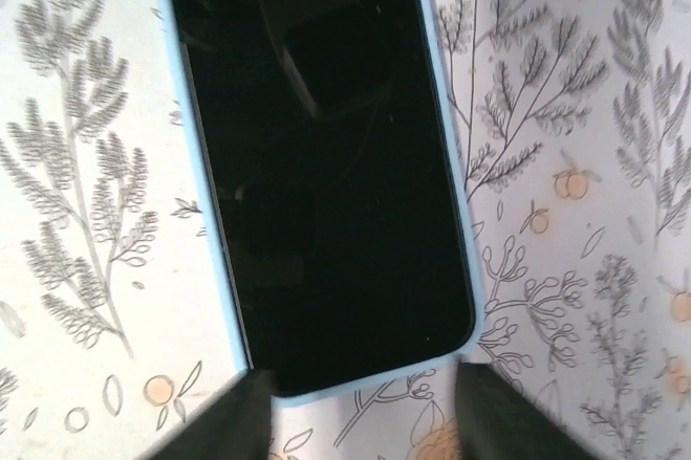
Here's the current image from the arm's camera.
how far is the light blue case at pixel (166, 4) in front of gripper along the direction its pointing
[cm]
7.1 centimetres along the approach axis.
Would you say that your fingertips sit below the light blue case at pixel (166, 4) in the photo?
Yes.
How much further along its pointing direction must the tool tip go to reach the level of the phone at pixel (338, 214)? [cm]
It's 5.5 centimetres.
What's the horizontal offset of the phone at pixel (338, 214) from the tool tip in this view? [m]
Maybe 0.011 metres left.
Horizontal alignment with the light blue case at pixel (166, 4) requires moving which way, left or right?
Should be left.
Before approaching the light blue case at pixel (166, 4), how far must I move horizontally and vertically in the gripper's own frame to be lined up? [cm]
Move 6.1 centimetres left and 7.5 centimetres up.
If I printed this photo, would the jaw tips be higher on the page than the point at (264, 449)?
Yes.
